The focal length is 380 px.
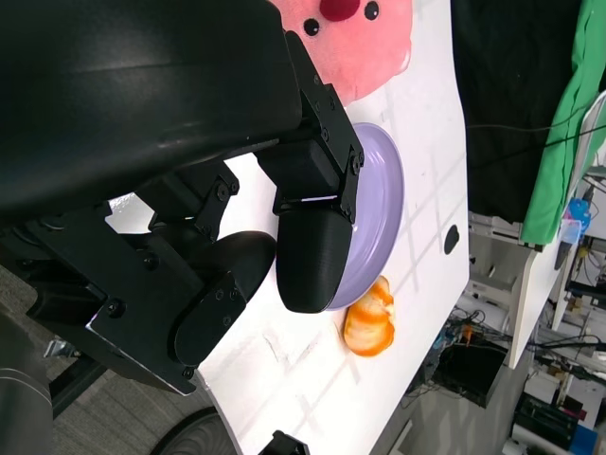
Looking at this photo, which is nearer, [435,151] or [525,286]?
[435,151]

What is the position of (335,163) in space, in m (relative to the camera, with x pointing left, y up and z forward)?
(-0.009, 0.022, 0.129)

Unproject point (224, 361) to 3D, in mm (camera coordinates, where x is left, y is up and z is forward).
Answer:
(77, -124, 345)

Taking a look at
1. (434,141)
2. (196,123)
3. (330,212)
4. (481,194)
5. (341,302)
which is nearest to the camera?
(196,123)

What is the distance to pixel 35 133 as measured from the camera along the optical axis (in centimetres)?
5.1

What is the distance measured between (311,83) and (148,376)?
0.09 m

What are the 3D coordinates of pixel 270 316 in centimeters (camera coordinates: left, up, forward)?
(3.8, -8.9, 37.7)

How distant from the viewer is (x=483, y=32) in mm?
754

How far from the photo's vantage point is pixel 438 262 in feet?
2.27

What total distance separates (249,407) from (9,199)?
1.267ft

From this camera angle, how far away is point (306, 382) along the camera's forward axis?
0.46 metres

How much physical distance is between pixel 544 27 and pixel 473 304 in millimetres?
2113

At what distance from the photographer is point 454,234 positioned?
28.24 inches

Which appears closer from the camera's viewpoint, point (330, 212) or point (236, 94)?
point (236, 94)

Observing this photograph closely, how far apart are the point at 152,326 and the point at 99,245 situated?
0.074 feet

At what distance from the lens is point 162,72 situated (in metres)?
0.06

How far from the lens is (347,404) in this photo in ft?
1.83

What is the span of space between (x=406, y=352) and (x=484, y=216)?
54.0 centimetres

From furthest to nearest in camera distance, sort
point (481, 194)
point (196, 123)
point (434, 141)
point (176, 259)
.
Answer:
point (481, 194)
point (434, 141)
point (176, 259)
point (196, 123)

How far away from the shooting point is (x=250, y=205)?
320 mm

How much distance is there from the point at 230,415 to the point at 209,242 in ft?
1.00

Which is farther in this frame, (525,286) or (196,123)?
(525,286)

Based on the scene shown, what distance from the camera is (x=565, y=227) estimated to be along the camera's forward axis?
1275 millimetres
